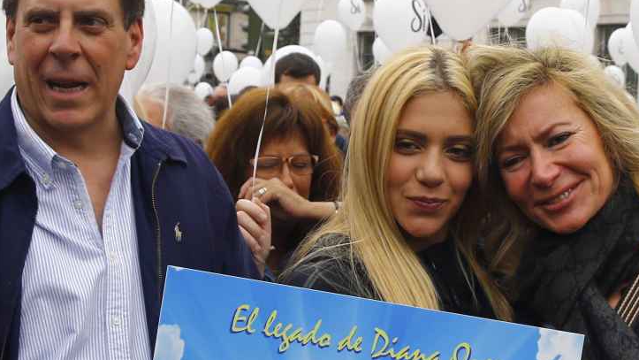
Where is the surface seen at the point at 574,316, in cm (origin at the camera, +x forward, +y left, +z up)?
(188, -52, -28)

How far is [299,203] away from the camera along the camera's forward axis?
306cm

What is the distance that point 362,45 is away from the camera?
24.7 metres

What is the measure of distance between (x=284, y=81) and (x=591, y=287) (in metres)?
4.47

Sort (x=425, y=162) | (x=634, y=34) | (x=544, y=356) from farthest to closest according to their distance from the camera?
(x=634, y=34), (x=425, y=162), (x=544, y=356)

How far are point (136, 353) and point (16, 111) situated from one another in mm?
512

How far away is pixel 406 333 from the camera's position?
165 centimetres

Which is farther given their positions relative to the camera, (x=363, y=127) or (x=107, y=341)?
(x=363, y=127)

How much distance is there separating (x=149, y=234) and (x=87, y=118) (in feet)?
0.83

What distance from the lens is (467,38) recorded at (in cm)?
458

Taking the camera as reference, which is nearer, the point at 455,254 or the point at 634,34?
the point at 455,254

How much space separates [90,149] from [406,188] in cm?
66

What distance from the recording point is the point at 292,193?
3089 mm

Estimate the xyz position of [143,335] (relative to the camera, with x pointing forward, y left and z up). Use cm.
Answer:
(180, 34, -30)

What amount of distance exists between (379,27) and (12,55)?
6.69m

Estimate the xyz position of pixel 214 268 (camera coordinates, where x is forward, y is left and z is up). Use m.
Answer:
(1.95, 0.22, -0.18)

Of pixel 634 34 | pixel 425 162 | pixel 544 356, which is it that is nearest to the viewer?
pixel 544 356

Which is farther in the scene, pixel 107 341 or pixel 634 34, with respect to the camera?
pixel 634 34

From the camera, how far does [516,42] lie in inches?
89.4

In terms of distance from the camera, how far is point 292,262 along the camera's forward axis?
2.24 metres

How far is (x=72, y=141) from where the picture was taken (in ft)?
6.05

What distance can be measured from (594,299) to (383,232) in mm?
465

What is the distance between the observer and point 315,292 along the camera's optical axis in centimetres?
169
